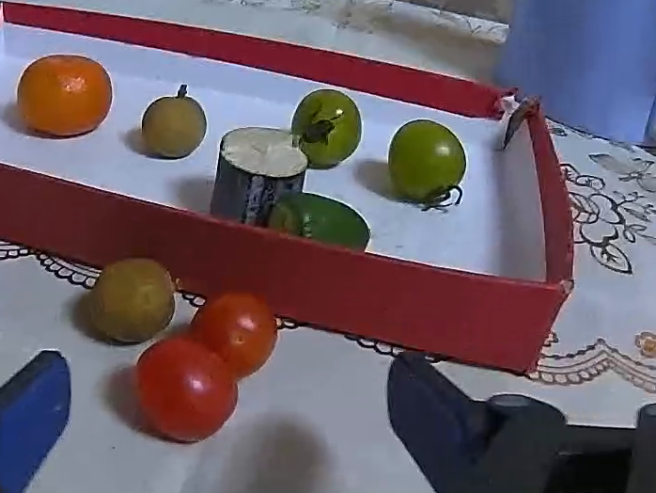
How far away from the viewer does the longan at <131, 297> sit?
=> About 20.2 cm.
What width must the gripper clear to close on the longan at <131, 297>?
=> About 2.6 cm.
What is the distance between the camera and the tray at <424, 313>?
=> About 20.9 cm.
